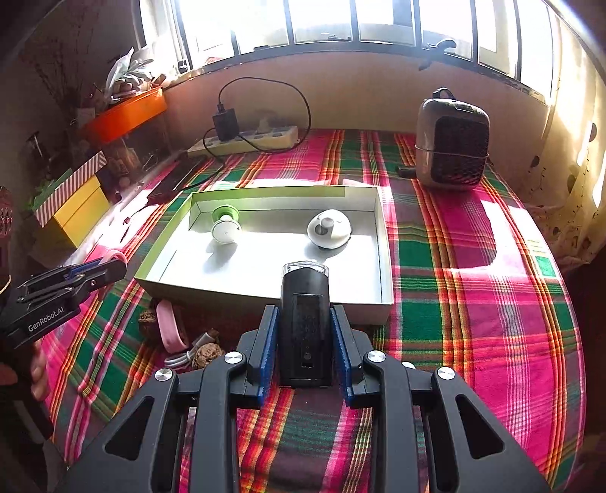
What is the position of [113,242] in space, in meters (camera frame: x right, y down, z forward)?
(-0.330, -0.022, 0.310)

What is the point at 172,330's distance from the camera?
6.67 inches

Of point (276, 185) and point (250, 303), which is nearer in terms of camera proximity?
point (250, 303)

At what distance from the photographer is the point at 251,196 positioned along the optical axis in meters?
0.280

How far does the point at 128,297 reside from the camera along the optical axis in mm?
225

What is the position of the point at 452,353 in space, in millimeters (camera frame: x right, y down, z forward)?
(122, 80, 148)

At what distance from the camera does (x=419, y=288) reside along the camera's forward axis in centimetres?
19.3

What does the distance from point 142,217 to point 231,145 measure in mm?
238

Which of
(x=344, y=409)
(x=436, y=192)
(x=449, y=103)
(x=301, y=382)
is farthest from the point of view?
(x=436, y=192)

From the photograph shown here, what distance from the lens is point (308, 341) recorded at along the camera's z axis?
104 mm

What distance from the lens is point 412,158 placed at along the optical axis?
368 millimetres

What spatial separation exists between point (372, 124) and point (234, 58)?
1.221ft

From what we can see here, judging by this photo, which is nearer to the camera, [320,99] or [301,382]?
[301,382]

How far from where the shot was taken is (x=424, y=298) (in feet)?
0.610

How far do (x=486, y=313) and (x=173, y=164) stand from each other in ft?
2.218

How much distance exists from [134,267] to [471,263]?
0.415 metres

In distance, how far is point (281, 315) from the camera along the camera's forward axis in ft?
0.372

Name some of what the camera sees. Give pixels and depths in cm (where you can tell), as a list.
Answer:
- white knob [328, 226]: 22.9 cm
- small heater [450, 147]: 23.6 cm
- box [227, 299]: 17.9 cm
- power strip [246, 140]: 43.1 cm
- green-and-white knob [225, 224]: 24.0 cm
- pink band [172, 329]
